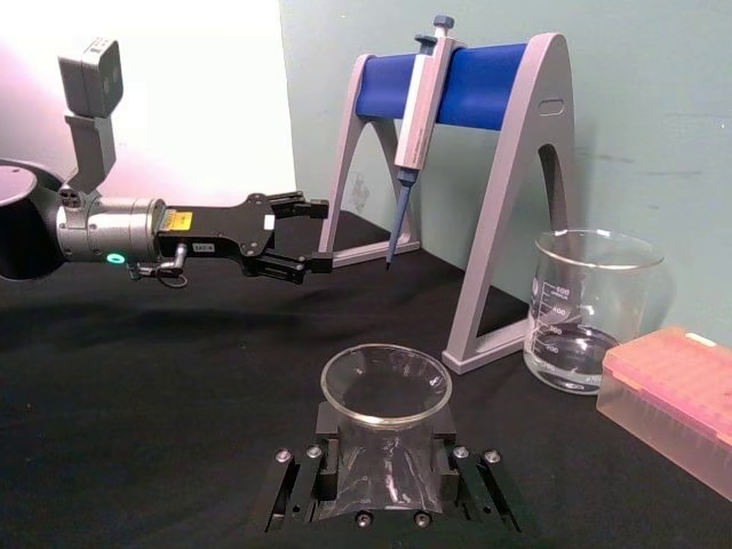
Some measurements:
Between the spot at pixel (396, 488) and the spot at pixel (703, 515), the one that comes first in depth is the spot at pixel (396, 488).
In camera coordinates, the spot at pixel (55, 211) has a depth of 36.2cm.
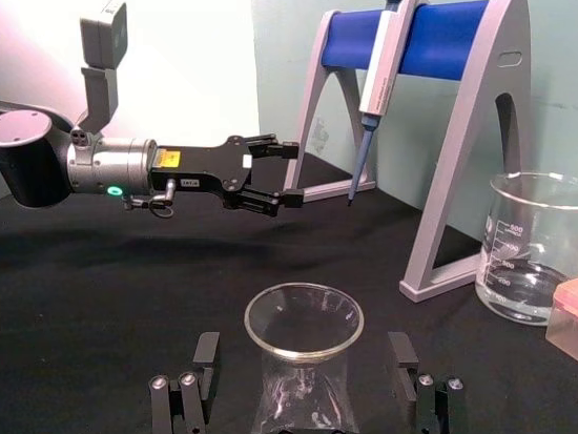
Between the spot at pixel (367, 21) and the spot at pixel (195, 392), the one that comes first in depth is the spot at pixel (195, 392).
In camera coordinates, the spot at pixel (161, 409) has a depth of 12.9cm.
